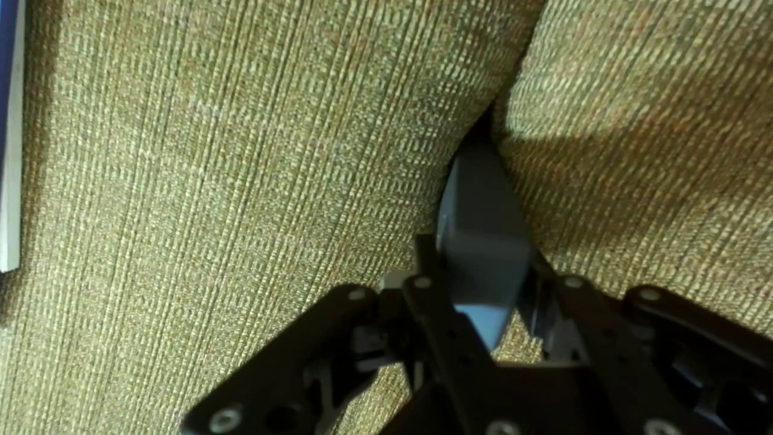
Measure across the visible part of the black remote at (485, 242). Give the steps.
Actual span: about 2.9 cm
Edge pixels: (445, 257), (526, 228)
Span in pixels = sqrt((526 - 445)^2 + (257 - 228)^2) = 86 px
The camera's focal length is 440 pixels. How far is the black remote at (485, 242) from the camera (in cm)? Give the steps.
Depth = focal length * actual span / span in pixels = 440 * 2.9 / 86 = 14.8 cm
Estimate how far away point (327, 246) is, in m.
0.215
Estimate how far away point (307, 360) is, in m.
0.094
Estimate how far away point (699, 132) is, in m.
0.167
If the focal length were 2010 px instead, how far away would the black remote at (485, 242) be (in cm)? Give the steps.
Depth = focal length * actual span / span in pixels = 2010 * 2.9 / 86 = 67.8 cm
